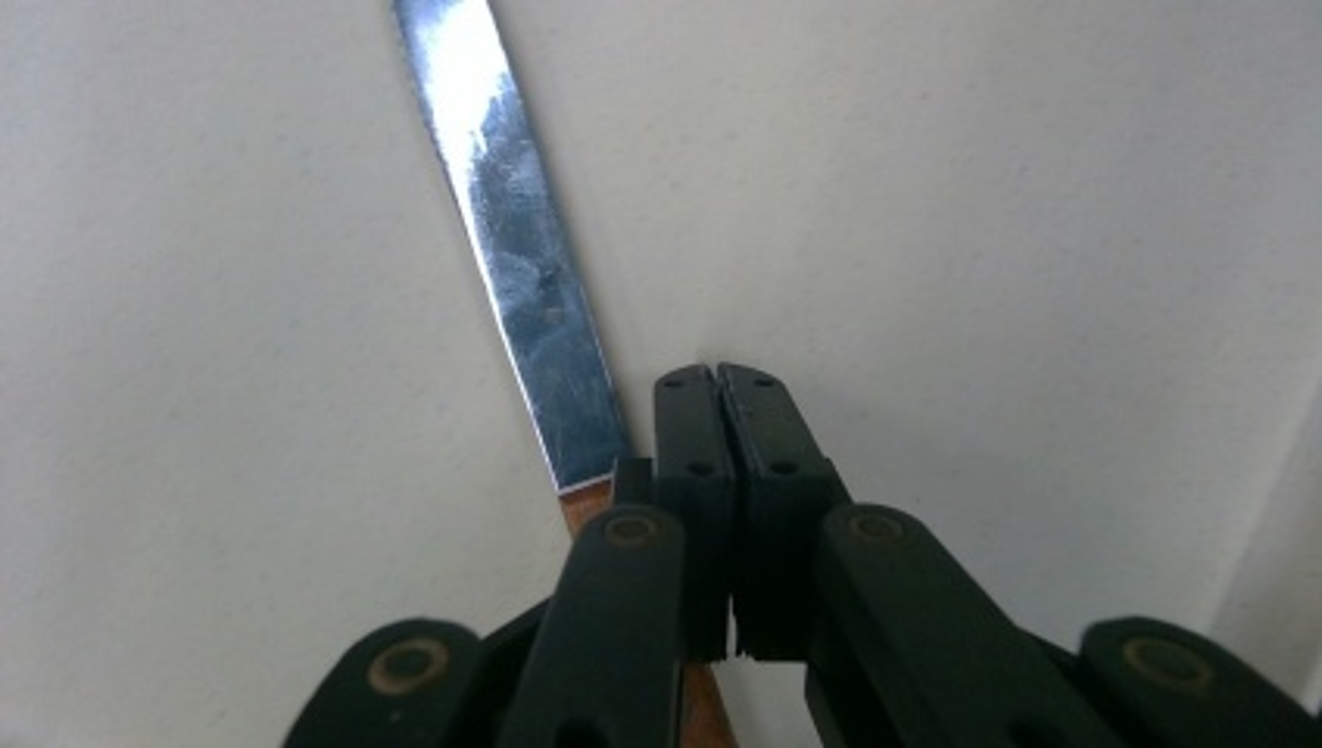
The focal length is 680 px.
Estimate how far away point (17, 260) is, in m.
0.12
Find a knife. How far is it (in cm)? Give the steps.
Location: (516, 247)
Opposite edges: (481, 268), (566, 238)
Apparent size = √((566 - 481)² + (268 - 238)²) = 90 px
True size ≈ 1.6 cm
Distance from the camera = focal length · true size / apparent size = 680 · 1.6 / 90 = 12.1 cm
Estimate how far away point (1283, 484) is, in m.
0.12
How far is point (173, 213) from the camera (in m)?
0.12
